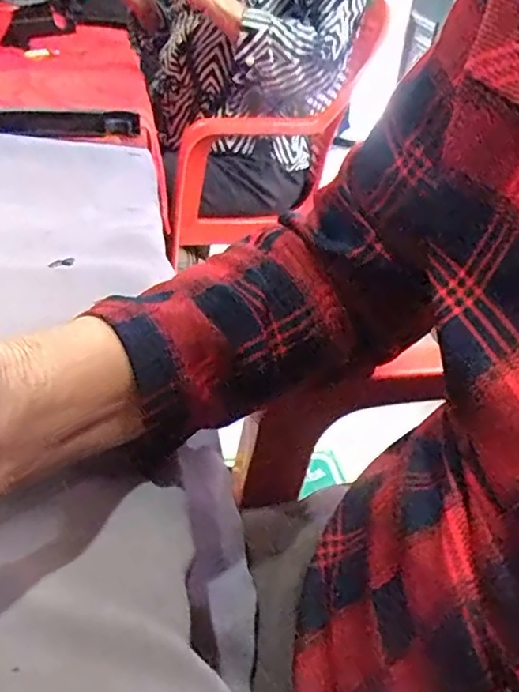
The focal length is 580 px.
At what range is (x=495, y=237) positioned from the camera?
0.21m

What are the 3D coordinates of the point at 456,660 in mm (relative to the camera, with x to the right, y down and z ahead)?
(63, 101, 191)

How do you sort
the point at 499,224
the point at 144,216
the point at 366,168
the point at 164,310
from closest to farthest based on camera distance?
the point at 499,224, the point at 164,310, the point at 366,168, the point at 144,216

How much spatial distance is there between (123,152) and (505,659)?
557 mm

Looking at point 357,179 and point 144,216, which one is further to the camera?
point 144,216

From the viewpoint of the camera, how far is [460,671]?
0.618 feet

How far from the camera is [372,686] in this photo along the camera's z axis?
0.23 meters

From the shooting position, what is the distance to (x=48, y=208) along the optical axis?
0.46m

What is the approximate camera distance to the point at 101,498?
0.23m

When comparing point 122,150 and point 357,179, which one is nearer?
point 357,179

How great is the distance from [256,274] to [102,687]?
0.18 metres

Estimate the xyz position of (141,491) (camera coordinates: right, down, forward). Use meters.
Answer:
(-0.049, 0.060, 0.239)

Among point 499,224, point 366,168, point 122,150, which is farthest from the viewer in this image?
point 122,150

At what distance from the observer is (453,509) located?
0.22 metres

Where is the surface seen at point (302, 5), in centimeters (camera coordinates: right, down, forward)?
(6.3, -50.4, 85.7)

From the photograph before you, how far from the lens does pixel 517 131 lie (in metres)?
0.20

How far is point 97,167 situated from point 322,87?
1.672ft

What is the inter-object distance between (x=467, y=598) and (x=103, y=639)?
0.12m

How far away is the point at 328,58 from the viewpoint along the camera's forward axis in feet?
2.87

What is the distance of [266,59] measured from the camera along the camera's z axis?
87.7 centimetres

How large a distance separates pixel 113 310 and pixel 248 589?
16.7cm

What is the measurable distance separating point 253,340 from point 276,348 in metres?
0.01

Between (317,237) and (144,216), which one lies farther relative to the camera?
(144,216)
